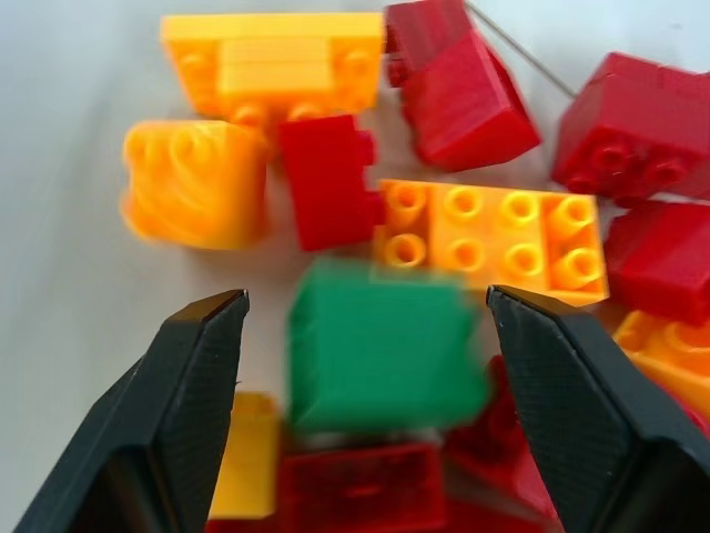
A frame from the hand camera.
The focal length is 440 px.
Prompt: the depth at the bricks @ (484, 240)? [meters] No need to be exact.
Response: About 0.11 meters

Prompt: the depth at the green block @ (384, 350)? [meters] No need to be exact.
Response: About 0.09 meters

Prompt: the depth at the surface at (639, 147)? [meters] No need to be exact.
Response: About 0.12 meters

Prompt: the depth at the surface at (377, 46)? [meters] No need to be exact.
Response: About 0.12 meters

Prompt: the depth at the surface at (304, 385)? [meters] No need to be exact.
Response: About 0.09 meters

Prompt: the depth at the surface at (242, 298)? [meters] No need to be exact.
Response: About 0.09 meters

